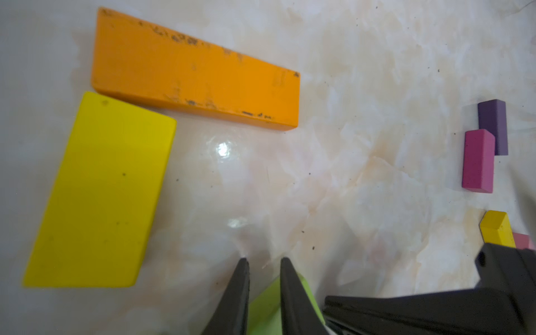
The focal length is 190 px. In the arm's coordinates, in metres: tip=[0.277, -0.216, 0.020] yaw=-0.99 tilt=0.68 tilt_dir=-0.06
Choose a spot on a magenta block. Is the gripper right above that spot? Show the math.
Magenta block: pixel (479, 152)
Spot straight below the gripper: (260, 263)
Gap right in the image ≈ 0.244 m
Gap up in the image ≈ 0.066 m
Image right, in the arm's axes = (cos(yaw), sin(yaw)) = (cos(-0.99), sin(-0.99)) = (0.549, -0.836)
Image up, in the arm's axes = (-sin(yaw), cos(yaw)) = (0.836, 0.549)
Move = gap right × image right + gap up × image up = 0.244 × (0.549, -0.836) + 0.066 × (0.836, 0.549) = (0.189, -0.168) m
New position = tip + move = (0.277, -0.216) + (0.189, -0.168) = (0.466, -0.384) m
Distance to move = √(0.189² + (-0.168)²) = 0.253 m
Lined up (within 0.02 m)? 0.253 ≥ 0.02, so no
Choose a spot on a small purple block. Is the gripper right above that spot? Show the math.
Small purple block: pixel (486, 115)
Spot straight below the gripper: (260, 263)
Gap right in the image ≈ 0.284 m
Gap up in the image ≈ 0.109 m
Image right, in the arm's axes = (cos(yaw), sin(yaw)) = (cos(-0.99), sin(-0.99)) = (0.549, -0.836)
Image up, in the arm's axes = (-sin(yaw), cos(yaw)) = (0.836, 0.549)
Move = gap right × image right + gap up × image up = 0.284 × (0.549, -0.836) + 0.109 × (0.836, 0.549) = (0.247, -0.178) m
New position = tip + move = (0.277, -0.216) + (0.247, -0.178) = (0.524, -0.394) m
Distance to move = √(0.247² + (-0.178)²) = 0.304 m
Lined up (within 0.02 m)? 0.304 ≥ 0.02, so no
